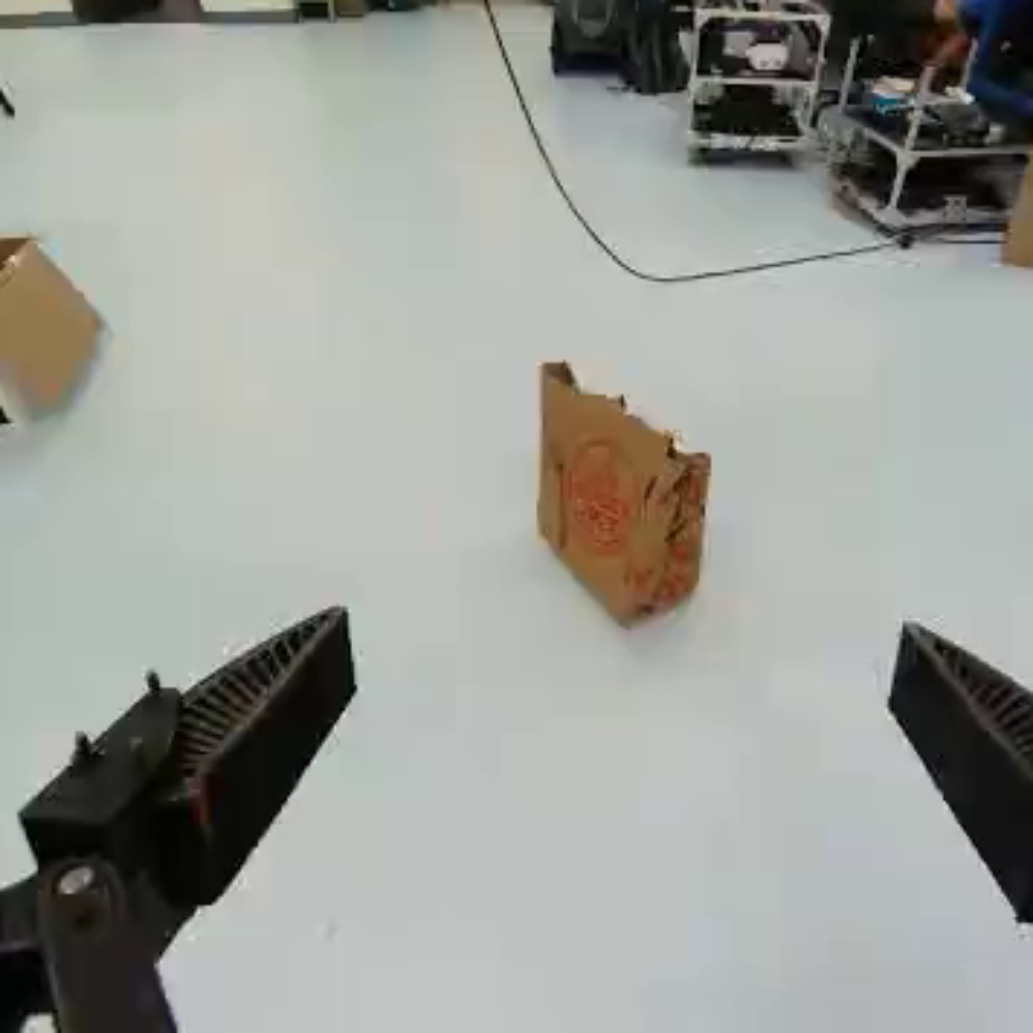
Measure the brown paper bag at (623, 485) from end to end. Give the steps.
Real size ≈ 39.3 cm
Edge pixels: (623, 398), (623, 622)
Apparent size = 622 − 398 = 224 px
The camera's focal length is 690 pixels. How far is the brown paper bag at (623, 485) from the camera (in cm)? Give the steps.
Depth = focal length × real size / apparent size = 690 × 39.3 / 224 = 121.1 cm
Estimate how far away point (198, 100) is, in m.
4.006
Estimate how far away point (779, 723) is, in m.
1.116
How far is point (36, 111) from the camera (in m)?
3.785
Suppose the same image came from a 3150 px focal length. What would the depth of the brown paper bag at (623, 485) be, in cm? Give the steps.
Depth = focal length × real size / apparent size = 3150 × 39.3 / 224 = 552.7 cm
